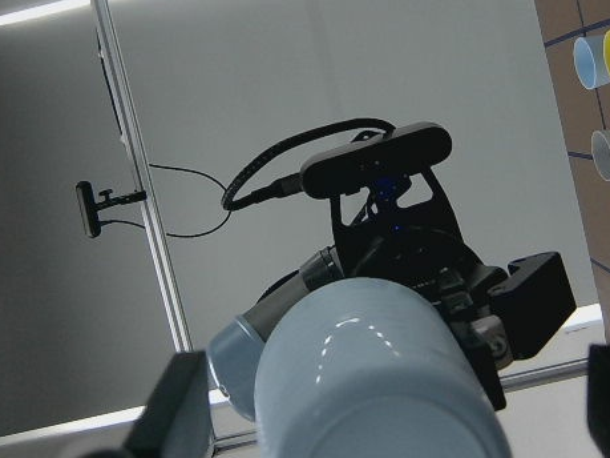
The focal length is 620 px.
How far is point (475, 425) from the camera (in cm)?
18.3
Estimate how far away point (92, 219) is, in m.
1.32
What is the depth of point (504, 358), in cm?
23.9
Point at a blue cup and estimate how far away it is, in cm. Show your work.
Location: (589, 59)
Edges: (587, 38), (596, 87)
Size in pixels = √((596 - 587)² + (87 - 38)²) = 50 px
Real size ≈ 7.3 cm
Depth = focal length × real size / size in pixels = 620 × 7.3 / 50 = 90.5 cm
